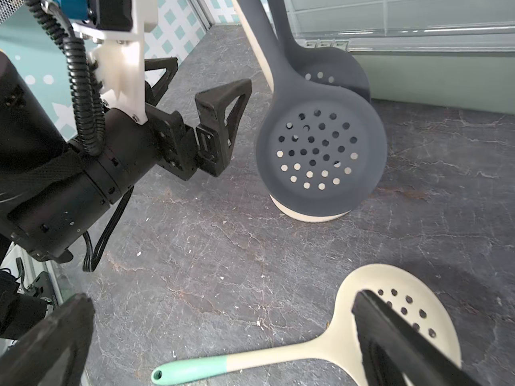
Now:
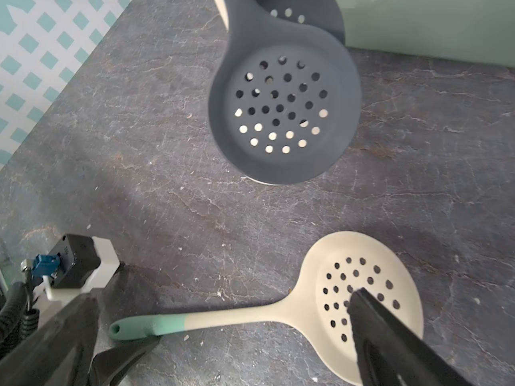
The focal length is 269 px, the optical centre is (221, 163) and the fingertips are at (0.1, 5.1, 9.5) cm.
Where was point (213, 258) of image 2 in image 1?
[253, 289]
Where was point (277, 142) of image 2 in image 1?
[313, 179]
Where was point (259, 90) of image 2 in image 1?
[298, 136]
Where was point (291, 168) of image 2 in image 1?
[327, 202]
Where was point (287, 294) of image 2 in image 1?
[326, 328]
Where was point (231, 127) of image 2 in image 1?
[274, 166]
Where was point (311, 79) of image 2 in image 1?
[342, 128]
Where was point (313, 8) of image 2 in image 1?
[341, 73]
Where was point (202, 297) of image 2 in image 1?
[242, 325]
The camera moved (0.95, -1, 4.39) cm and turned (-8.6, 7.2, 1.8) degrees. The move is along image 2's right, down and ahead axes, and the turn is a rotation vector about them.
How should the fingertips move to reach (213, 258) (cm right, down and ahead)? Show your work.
Same point in image 1: (253, 289)
Lens distortion: small, but non-square pixels can throw off triangulation
Estimated depth ≈ 31.3 cm
Right of the camera ≈ -0.9 cm
Down from the camera ≈ 10.4 cm
From the fingertips = (right, down, depth) - fingertips = (-0.9, 10.4, 31.3) - (0.1, 5.1, 9.5) = (-1.0, 5.3, 21.8) cm
Would the fingertips close on that exact spot? no
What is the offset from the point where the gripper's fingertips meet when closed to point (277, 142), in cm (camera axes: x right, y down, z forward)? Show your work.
Same point in image 1: (313, 179)
Lens distortion: small
Without the rotation = (313, 179) rotated by (8.6, -7.2, -1.8) degrees = (277, 136)
Disparity in y = 136 - 142 = -6 px, too small to triangulate
Estimated depth ≈ 20.2 cm
Right of the camera = (x - centre x) * depth / focal length = (277 - 221) * 20.2 / 269 = 4.2 cm
Down from the camera = (y - centre y) * depth / focal length = (142 - 163) * 20.2 / 269 = -1.6 cm
From the fingertips = (right, down, depth) - fingertips = (4.2, -1.6, 20.2) - (0.1, 5.1, 9.5) = (4.1, -6.7, 10.7) cm
Would the fingertips close on that exact spot? no
